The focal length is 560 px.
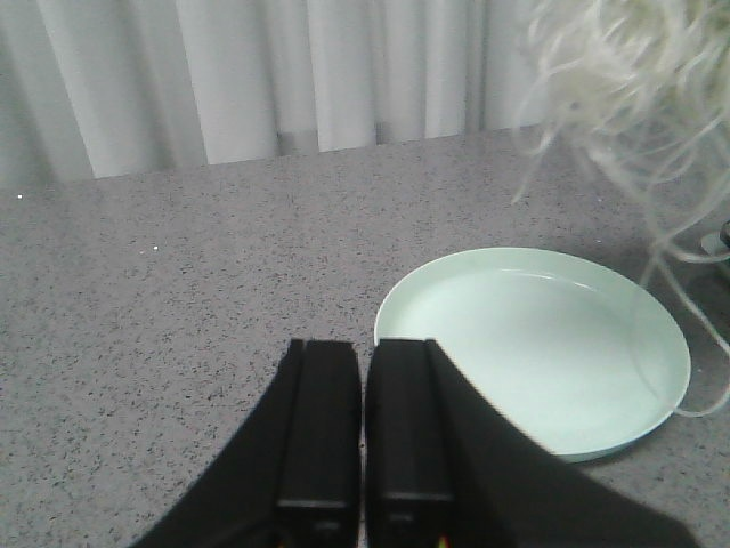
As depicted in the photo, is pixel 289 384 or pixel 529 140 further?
pixel 529 140

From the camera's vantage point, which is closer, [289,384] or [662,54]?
[289,384]

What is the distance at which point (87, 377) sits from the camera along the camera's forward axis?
1.218ft

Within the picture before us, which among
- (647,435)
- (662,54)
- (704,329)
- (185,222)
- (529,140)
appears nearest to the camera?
(662,54)

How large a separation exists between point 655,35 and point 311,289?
283 mm

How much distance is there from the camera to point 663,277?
41.1 cm

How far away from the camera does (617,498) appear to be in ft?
0.215

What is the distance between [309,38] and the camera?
610 mm

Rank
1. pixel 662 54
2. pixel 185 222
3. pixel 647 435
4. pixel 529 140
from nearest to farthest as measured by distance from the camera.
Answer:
pixel 662 54, pixel 647 435, pixel 185 222, pixel 529 140

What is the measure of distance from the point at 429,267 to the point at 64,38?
44.5 cm

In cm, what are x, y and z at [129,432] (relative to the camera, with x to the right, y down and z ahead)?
(-13.8, 10.7, 32.9)

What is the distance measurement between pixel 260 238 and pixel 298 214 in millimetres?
50

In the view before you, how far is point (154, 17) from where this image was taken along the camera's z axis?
1.980 ft

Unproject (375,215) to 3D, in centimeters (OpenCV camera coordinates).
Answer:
(0.9, -3.1, 52.6)

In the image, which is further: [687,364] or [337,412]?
[687,364]

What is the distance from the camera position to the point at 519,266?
0.419 meters

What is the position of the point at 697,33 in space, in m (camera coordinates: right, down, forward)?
(0.135, -0.088, 0.230)

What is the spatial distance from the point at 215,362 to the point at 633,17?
1.006ft

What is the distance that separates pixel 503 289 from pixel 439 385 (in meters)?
0.326

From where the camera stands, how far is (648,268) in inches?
16.56

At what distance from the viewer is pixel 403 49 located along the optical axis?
0.643 meters

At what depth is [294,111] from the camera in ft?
2.218

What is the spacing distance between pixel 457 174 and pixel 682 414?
1.104ft
